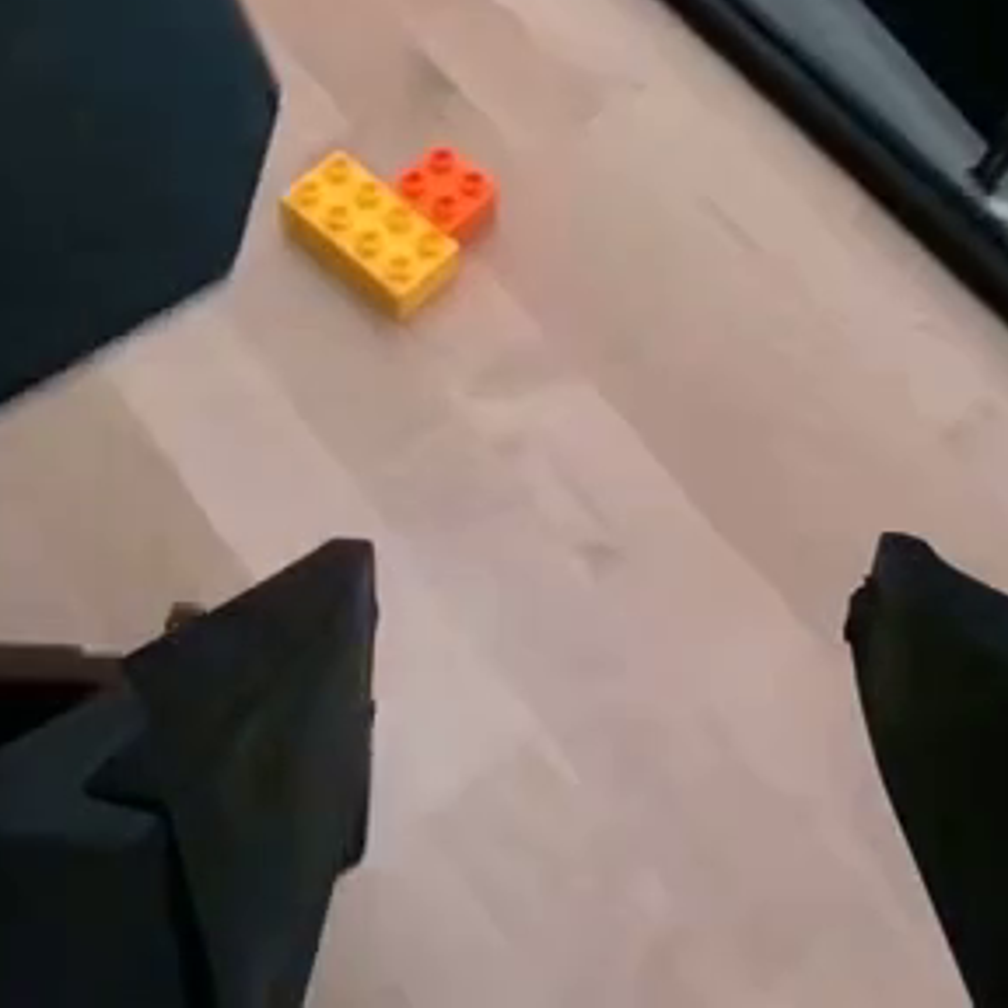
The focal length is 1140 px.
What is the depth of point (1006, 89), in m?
1.53
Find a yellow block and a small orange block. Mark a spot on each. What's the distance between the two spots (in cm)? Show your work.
Yellow block: pixel (369, 232), depth: about 42.0 cm
Small orange block: pixel (453, 194), depth: about 43.5 cm
Gap across the image: about 3.4 cm
Depth gap = 43.5 - 42.0 = 1.5 cm
Total distance = sqrt(gap across the image^2 + depth gap^2) = sqrt(3.4^2 + 1.5^2) = 3.7 cm
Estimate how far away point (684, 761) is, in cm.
36.0
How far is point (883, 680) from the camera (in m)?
0.10
